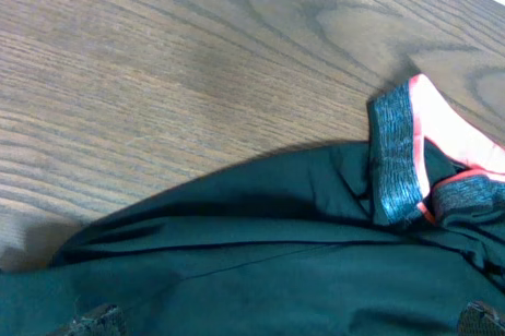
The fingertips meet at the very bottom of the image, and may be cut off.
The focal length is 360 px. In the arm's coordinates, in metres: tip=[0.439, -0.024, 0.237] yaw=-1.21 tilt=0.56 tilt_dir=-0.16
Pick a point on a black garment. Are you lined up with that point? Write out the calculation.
Black garment: pixel (267, 282)
Going straight down, the gripper lands at: (215, 239)
Offset right in the picture ≈ 0.048 m
Offset up in the picture ≈ -0.042 m
Picture right, in the arm's axes = (cos(yaw), sin(yaw)) = (cos(-1.21), sin(-1.21)) = (0.353, -0.936)
Picture up, in the arm's axes = (-sin(yaw), cos(yaw)) = (0.936, 0.353)
Move = offset right · picture right + offset up · picture up = 0.048 · (0.353, -0.936) + (-0.042) · (0.936, 0.353) = (-0.022, -0.060) m
Goal = tip + move = (0.439, -0.024) + (-0.022, -0.060) = (0.417, -0.084) m
Distance to move = √((-0.022)² + (-0.060)²) = 0.064 m
Lined up (within 0.02 m)? 0.064 ≥ 0.02, so no
